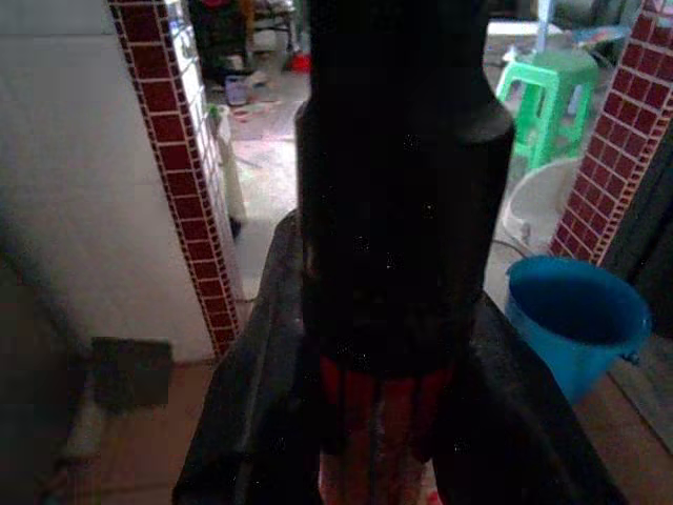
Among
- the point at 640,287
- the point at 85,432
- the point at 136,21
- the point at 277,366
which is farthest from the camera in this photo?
the point at 640,287

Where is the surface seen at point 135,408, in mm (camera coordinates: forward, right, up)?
(948, -449, -353)

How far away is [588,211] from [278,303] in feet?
3.782

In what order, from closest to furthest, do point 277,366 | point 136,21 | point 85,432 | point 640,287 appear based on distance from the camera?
point 277,366, point 136,21, point 85,432, point 640,287

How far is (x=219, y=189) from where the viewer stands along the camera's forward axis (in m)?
0.909

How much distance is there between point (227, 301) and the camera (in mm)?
933

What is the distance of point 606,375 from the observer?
1010mm

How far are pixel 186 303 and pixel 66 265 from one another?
241 millimetres

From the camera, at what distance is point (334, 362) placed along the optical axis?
0.198 ft

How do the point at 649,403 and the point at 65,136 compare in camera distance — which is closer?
the point at 65,136

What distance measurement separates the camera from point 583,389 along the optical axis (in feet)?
2.971

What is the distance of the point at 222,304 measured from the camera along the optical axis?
3.077 feet

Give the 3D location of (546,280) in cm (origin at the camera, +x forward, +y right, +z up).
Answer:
(98.8, 47.7, -7.2)

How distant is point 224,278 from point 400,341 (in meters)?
0.880

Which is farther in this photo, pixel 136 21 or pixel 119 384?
pixel 119 384

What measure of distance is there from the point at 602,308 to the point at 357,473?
104.4 cm

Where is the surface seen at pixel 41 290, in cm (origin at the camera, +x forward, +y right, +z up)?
(88.6, -61.2, -8.7)

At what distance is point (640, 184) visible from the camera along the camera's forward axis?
90.6 cm

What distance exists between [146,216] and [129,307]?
246mm

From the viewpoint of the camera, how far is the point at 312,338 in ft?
0.203

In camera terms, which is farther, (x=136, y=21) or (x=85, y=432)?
(x=85, y=432)

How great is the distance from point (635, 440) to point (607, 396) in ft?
0.328

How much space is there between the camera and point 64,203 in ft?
2.551
